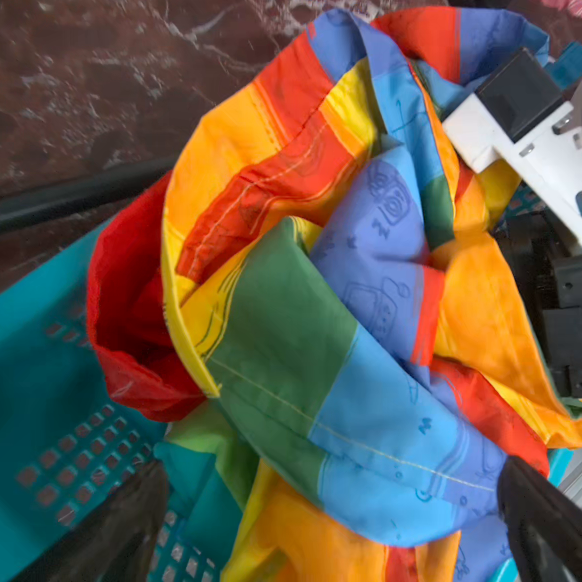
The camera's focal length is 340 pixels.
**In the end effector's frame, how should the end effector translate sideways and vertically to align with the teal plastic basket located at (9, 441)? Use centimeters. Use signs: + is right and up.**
(-13.0, -2.7)

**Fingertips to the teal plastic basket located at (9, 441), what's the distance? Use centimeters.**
13.7

